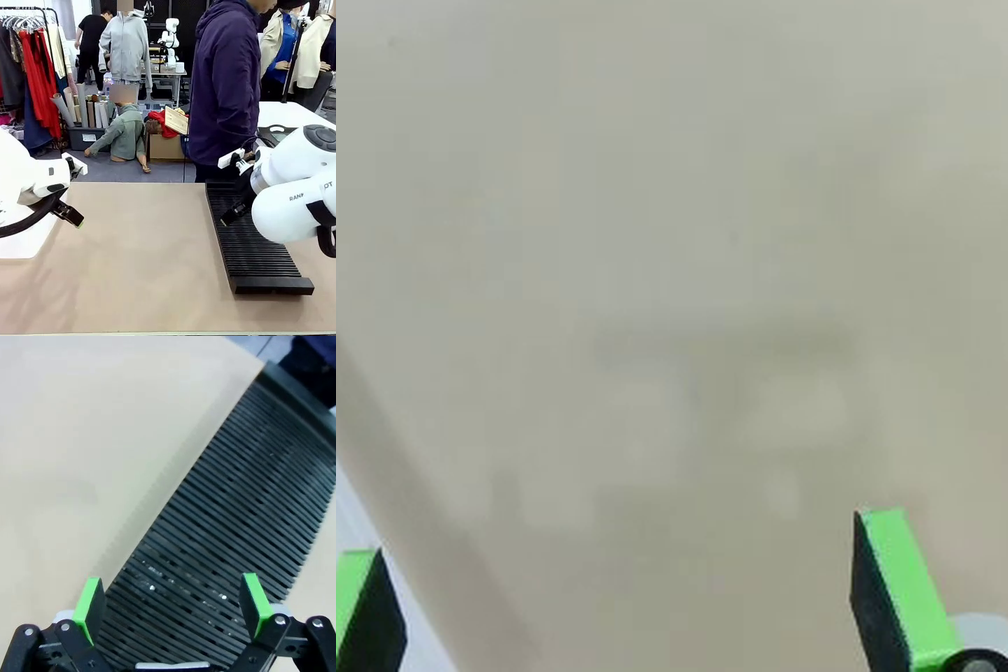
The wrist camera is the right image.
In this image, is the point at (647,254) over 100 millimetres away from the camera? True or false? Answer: true
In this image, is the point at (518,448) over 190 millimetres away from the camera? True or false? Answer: true
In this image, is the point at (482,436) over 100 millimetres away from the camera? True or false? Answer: true
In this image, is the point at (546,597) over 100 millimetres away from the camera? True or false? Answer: true
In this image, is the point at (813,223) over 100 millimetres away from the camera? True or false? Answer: true
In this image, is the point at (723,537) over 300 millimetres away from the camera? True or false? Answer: false
